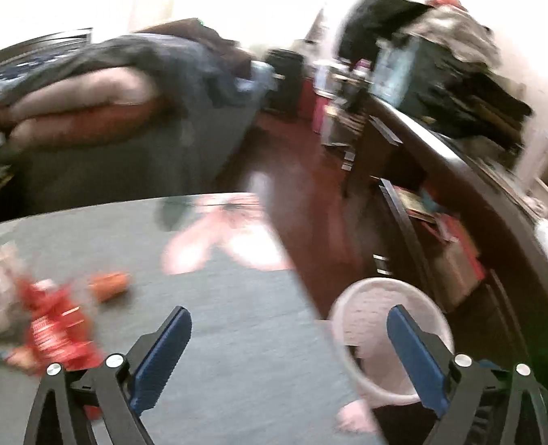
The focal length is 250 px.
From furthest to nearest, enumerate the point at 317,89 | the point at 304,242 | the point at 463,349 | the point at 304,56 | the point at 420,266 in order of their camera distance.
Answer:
the point at 304,56 → the point at 317,89 → the point at 304,242 → the point at 420,266 → the point at 463,349

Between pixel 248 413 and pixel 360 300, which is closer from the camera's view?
pixel 248 413

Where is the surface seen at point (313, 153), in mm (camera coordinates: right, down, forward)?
(314, -556, 1934)

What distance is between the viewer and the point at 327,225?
1250 mm

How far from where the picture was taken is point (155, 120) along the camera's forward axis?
1.567 ft

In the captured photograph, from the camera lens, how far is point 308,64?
2398 mm

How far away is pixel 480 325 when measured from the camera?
11.91 inches

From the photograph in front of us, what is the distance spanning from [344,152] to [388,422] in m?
1.91

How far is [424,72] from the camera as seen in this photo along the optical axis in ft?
2.20

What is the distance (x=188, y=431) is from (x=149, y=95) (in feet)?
1.75

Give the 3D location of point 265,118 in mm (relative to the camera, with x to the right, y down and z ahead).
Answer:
(-103, -1098, 2454)

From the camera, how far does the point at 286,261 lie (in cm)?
28.0

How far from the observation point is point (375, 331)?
1.528 feet

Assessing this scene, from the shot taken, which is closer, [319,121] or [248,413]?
[248,413]

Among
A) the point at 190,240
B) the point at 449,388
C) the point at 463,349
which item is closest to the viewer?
the point at 449,388

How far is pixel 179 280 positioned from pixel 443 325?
0.41 metres

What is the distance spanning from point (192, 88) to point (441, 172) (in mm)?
610

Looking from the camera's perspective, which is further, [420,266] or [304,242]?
[304,242]

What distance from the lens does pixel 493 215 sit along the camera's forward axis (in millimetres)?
323

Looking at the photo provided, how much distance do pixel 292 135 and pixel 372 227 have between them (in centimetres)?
152.3

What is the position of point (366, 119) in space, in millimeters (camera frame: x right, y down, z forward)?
(477, -548, 1160)

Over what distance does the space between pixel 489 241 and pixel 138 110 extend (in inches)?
28.22

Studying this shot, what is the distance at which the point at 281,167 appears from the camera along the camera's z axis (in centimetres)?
164.7
